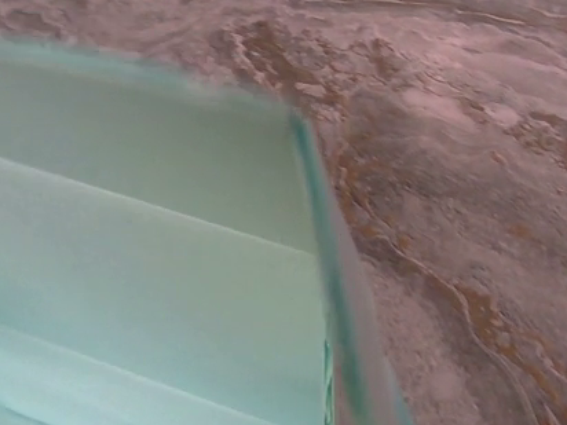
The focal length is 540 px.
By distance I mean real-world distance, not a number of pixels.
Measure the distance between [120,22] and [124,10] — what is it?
0.44 inches

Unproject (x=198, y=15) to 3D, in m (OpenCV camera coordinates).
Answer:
(-0.048, -0.111, 0.319)

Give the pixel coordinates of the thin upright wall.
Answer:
(354, 339)

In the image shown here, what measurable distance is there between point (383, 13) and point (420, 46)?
34 millimetres

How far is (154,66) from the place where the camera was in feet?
0.979

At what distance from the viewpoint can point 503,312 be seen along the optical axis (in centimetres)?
19.8

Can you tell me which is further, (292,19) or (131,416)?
(292,19)

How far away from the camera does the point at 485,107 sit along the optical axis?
257 mm

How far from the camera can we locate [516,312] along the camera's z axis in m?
0.197

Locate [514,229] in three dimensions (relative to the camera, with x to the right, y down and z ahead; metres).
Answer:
(0.096, 0.007, 0.218)

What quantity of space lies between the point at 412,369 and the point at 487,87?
15.1 centimetres

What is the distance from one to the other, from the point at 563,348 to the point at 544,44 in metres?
0.167

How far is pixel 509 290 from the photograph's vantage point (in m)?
0.203

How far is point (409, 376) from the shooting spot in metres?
0.189

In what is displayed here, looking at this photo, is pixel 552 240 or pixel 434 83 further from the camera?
pixel 434 83

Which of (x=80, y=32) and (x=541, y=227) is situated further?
(x=80, y=32)

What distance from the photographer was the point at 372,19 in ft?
0.990

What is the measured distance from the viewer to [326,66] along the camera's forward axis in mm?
284
